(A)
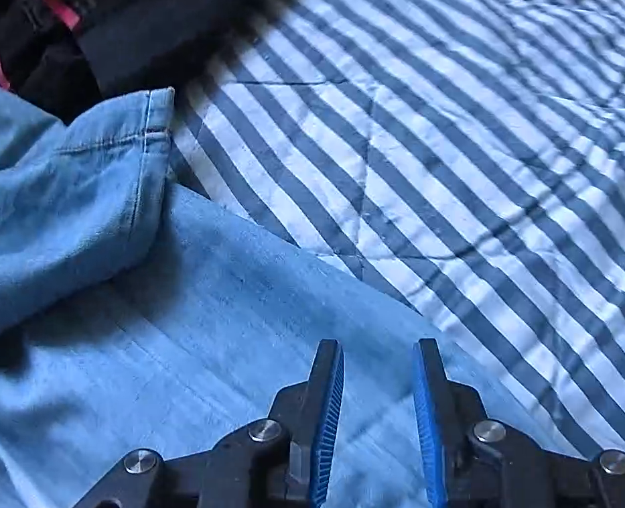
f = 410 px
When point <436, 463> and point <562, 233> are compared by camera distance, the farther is point <562, 233>.
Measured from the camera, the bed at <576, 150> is 7.6 inches away.
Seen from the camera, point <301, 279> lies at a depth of 6.4 inches.
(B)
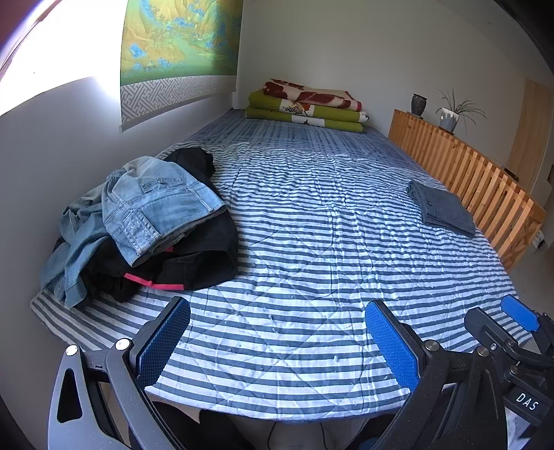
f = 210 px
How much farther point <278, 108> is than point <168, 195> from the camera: 36.8 inches.
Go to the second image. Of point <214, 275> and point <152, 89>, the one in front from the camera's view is point <214, 275>.
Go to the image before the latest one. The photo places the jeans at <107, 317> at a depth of 6.9 inches.
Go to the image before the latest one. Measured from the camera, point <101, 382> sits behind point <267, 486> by 3.8 inches.
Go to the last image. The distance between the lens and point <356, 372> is 10.5 inches.
